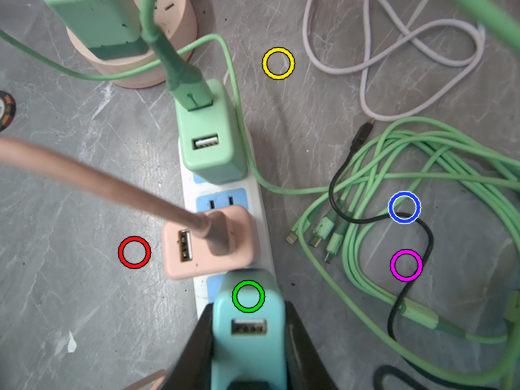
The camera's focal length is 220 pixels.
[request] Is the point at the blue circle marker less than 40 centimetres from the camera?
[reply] yep
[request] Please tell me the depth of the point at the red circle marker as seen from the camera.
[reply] ~16.8 centimetres
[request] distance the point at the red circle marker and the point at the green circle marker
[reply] ~13.1 centimetres
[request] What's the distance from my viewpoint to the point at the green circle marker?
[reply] ~7.8 centimetres
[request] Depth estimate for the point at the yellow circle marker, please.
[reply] ~18.6 centimetres
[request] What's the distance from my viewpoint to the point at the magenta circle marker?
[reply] ~16.3 centimetres
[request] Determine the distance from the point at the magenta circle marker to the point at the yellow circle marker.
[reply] ~17.8 centimetres
